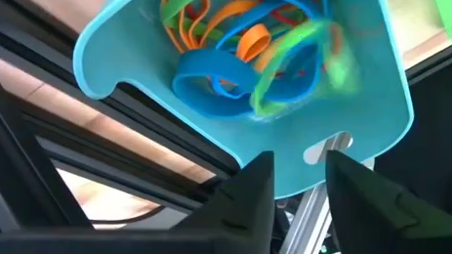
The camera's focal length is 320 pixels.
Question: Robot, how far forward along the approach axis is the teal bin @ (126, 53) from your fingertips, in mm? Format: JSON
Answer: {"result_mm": 36}

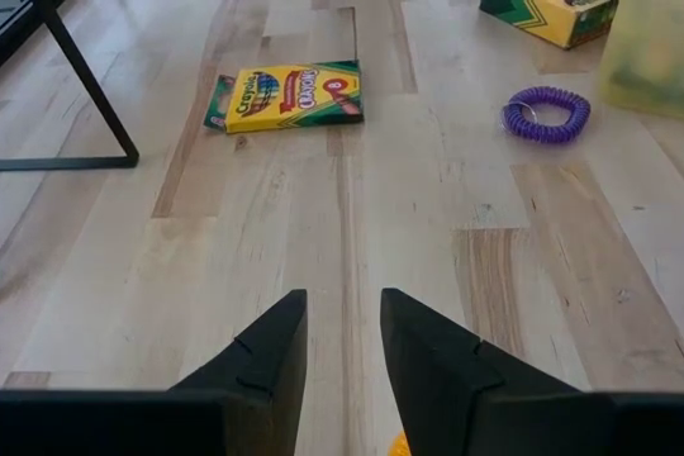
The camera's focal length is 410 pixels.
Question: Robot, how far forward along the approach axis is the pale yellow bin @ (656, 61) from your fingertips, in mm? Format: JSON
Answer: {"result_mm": 152}

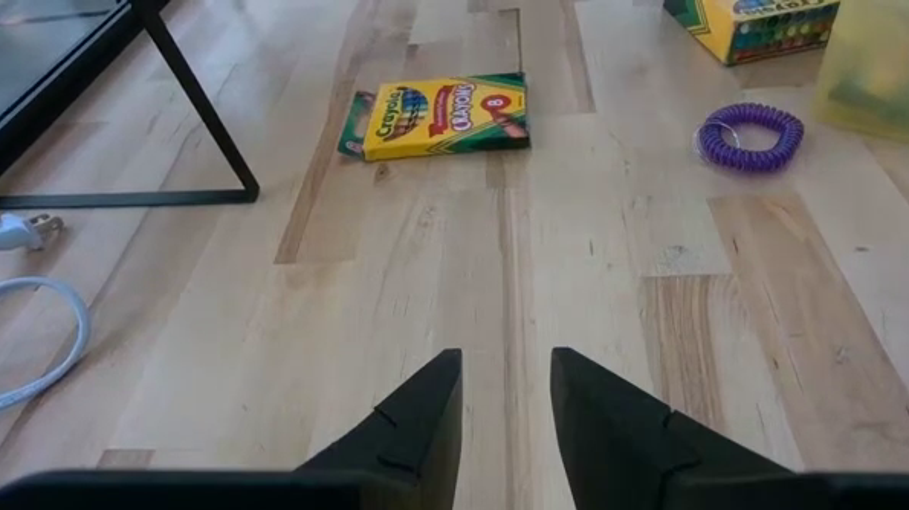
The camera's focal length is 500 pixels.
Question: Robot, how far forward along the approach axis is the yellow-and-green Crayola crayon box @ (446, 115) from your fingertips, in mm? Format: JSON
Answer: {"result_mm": 219}

